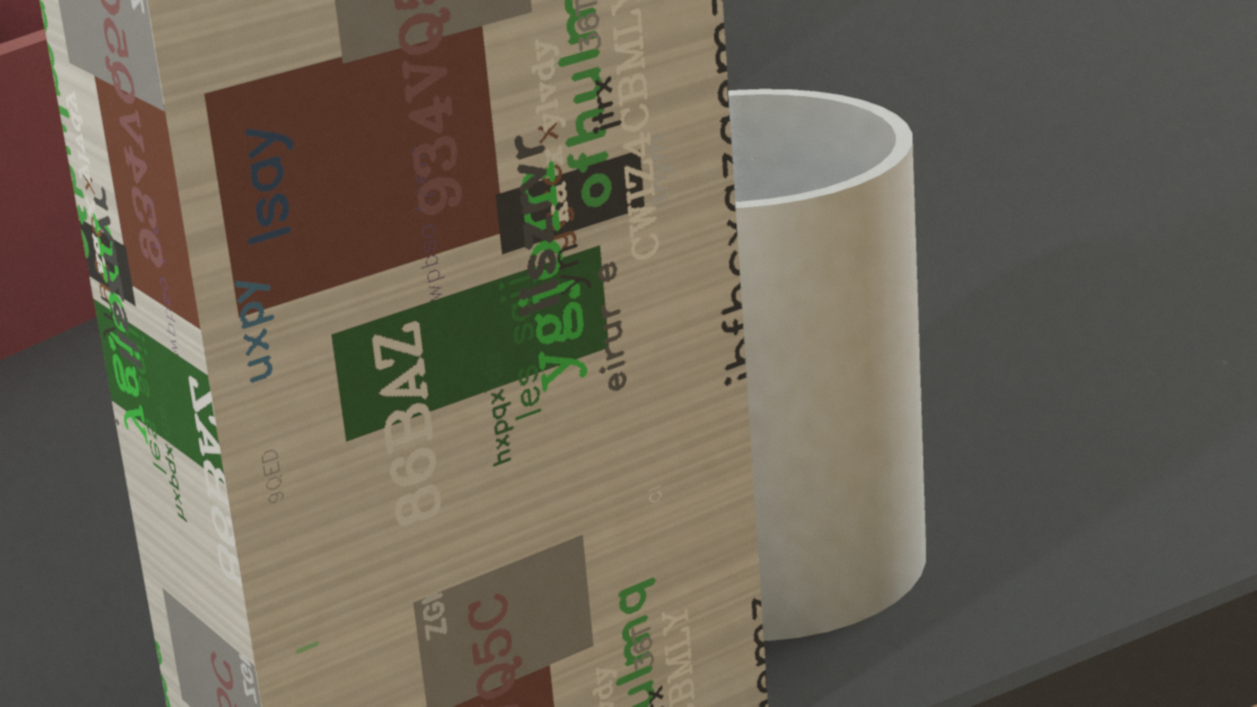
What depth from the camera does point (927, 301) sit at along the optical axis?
61.4 centimetres

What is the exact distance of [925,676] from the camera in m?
0.458

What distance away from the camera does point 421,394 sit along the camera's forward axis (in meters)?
0.378

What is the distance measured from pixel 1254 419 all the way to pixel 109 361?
0.266m

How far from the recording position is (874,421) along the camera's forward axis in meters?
0.464

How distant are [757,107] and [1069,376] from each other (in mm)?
119

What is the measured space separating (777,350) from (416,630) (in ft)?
0.310

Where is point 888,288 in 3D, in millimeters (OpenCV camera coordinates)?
(48, -12, 457)

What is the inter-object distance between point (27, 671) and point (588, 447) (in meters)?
0.146

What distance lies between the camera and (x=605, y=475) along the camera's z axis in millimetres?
404

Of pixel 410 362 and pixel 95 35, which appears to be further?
pixel 410 362

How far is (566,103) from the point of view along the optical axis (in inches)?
14.87

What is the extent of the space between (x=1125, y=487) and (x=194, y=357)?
9.13 inches

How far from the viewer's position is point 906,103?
29.58 inches

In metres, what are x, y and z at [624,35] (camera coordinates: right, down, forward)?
(-0.001, -0.049, 0.380)

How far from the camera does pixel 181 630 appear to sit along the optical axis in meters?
0.398

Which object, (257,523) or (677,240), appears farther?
(677,240)

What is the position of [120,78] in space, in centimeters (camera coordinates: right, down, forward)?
(-7.1, -3.8, 34.9)

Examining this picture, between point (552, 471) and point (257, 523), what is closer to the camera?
point (257, 523)

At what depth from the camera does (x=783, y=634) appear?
473 millimetres

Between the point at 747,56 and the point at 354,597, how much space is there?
45.2cm
